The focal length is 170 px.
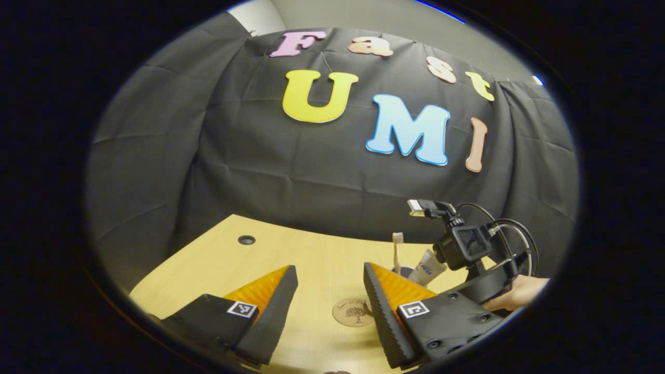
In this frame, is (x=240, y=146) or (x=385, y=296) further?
(x=240, y=146)

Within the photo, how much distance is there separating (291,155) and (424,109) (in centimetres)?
70.3

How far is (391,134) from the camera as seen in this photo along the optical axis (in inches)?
27.19

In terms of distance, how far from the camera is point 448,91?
585 mm

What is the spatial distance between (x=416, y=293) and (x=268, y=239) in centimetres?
53.0

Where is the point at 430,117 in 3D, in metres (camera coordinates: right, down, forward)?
(0.490, -0.405, 0.636)

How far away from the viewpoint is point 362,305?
11.37 inches

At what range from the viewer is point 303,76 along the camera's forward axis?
67.4 centimetres

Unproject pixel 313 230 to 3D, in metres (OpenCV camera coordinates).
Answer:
(-0.083, 0.217, 0.757)

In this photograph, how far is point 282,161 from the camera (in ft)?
2.379

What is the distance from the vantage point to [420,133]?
66.2 centimetres

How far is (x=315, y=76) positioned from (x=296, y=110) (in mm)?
258

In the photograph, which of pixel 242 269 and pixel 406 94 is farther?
pixel 406 94

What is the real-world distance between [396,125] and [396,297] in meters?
0.775

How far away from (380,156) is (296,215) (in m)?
0.491

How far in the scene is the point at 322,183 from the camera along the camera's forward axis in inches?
28.83

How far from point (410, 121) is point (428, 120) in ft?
0.337

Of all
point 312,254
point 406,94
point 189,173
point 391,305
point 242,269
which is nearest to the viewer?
point 391,305

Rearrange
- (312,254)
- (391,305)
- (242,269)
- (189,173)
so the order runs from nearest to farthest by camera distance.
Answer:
(391,305)
(242,269)
(312,254)
(189,173)

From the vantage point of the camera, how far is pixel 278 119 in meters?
0.706

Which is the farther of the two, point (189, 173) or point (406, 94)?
point (189, 173)

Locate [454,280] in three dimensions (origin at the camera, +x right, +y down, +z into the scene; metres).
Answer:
(0.417, 0.343, 0.359)

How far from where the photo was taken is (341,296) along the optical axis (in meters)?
0.317
